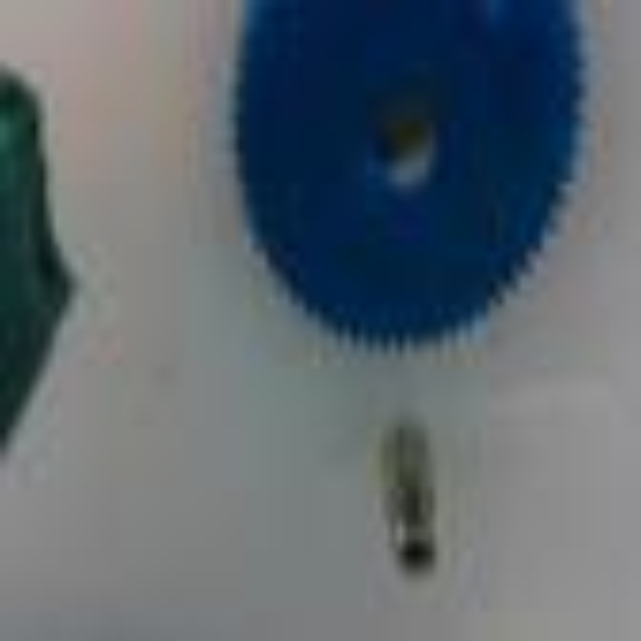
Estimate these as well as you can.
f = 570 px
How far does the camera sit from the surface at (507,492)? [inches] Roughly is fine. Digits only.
14
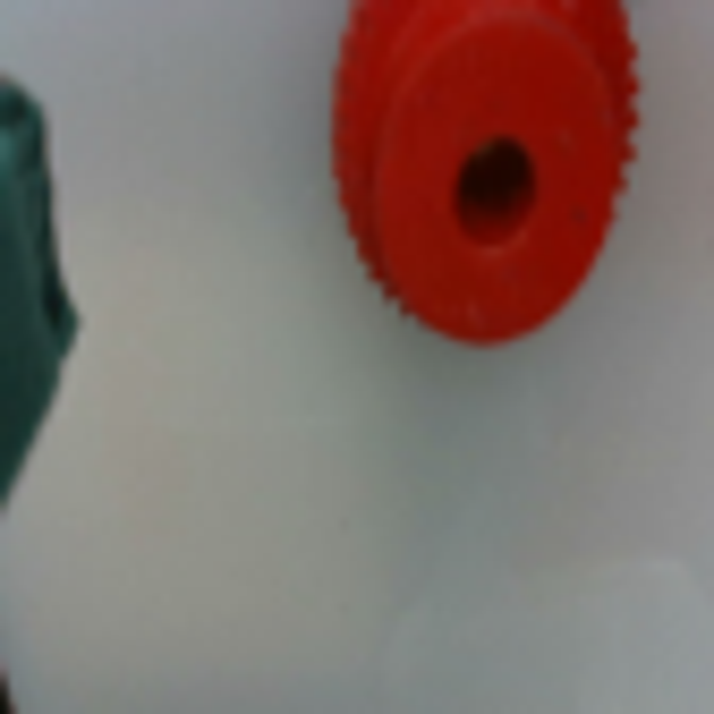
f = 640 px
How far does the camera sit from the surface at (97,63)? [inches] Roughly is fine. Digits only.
13
